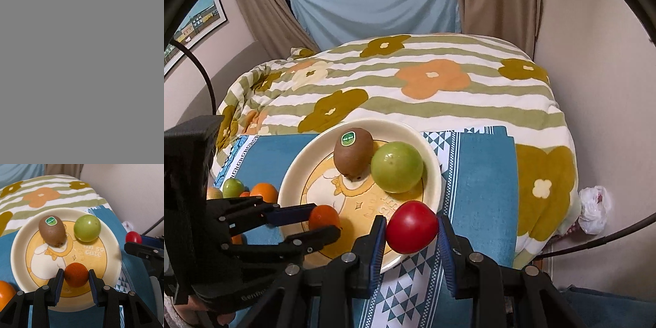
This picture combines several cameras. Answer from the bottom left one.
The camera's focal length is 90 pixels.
width check, the green round fruit seen at (87, 228) vs 23 millimeters: is it wider
Answer in JSON. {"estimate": true}
What's the depth of the green round fruit seen at (87, 228) in this frame (mm)? No need to be exact. Answer in JSON. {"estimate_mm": 146}
